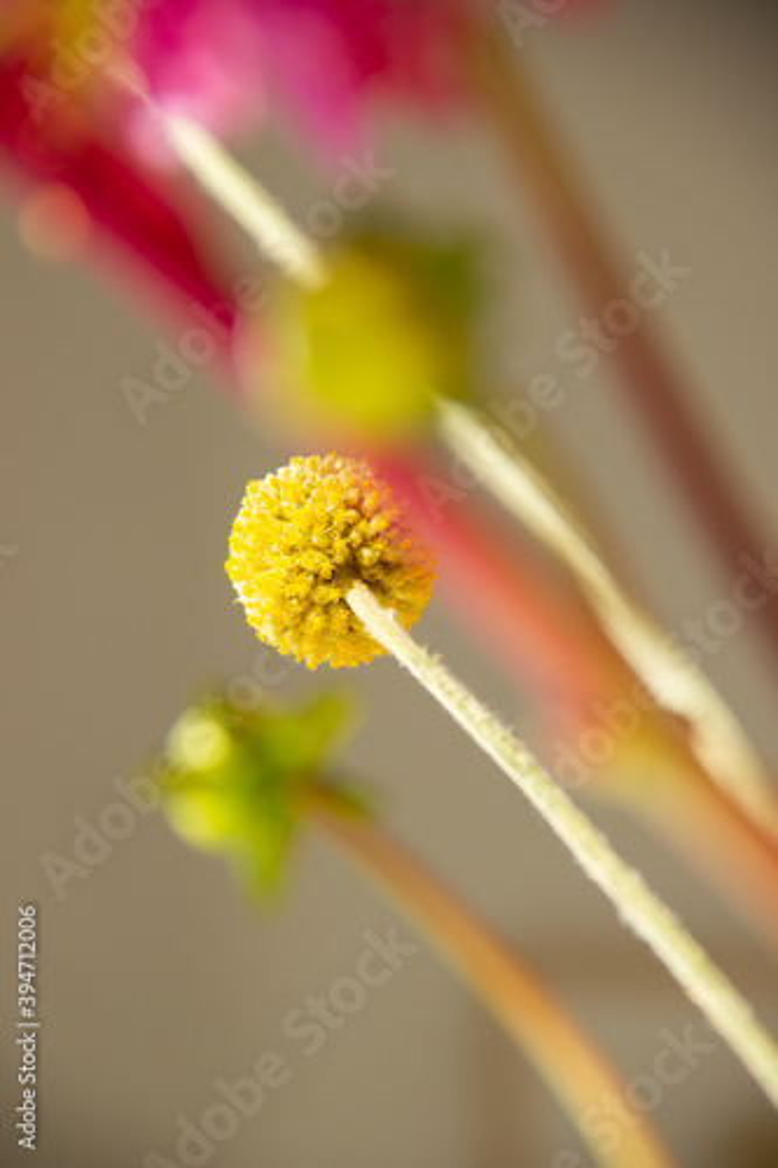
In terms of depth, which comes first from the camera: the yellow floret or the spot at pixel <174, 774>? The closer one is the yellow floret.
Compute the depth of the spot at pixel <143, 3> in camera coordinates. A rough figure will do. Estimated at 8 inches.
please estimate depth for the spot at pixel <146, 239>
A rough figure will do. That's 9 inches.
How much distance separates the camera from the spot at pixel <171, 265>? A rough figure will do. Close to 9 inches.
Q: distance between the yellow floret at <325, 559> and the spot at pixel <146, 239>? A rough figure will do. Best guess: 2 inches.
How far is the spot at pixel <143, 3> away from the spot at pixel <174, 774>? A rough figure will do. Looks like 4 inches.
